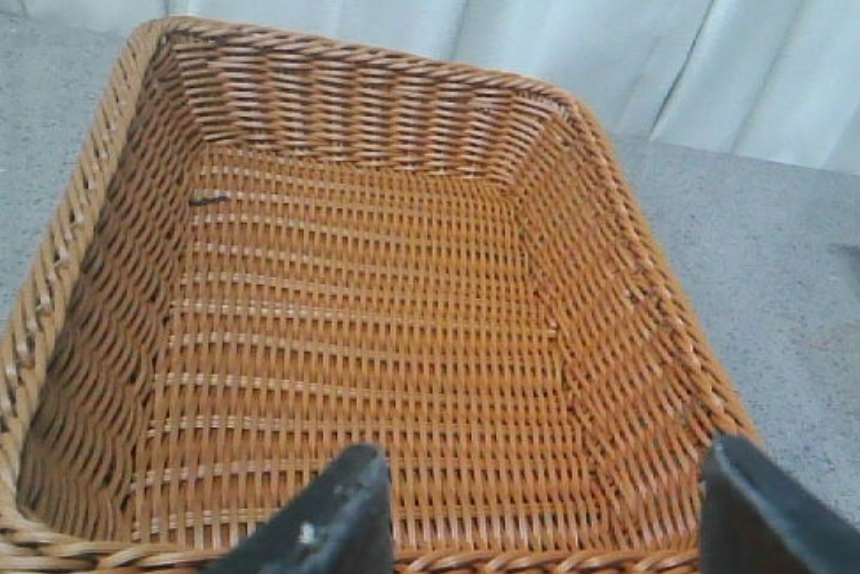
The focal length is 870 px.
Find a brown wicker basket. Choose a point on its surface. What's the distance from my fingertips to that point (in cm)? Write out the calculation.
Where the fingertips would meet: pixel (541, 542), depth ≈ 11.6 cm
Brown wicker basket: pixel (85, 350), depth ≈ 28.6 cm
Forward = object depth - fingertip depth = 28.6 - 11.6 = 17.0 cm
Right of the fingertips ≈ -14.9 cm
Down from the fingertips ≈ -1.5 cm
Total distance = √(forward² + right² + down²) = √(17.0² + (-14.9)² + (-1.5)²) = 22.7 cm
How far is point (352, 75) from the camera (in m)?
0.474
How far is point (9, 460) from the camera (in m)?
0.223
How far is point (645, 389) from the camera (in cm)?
35.9
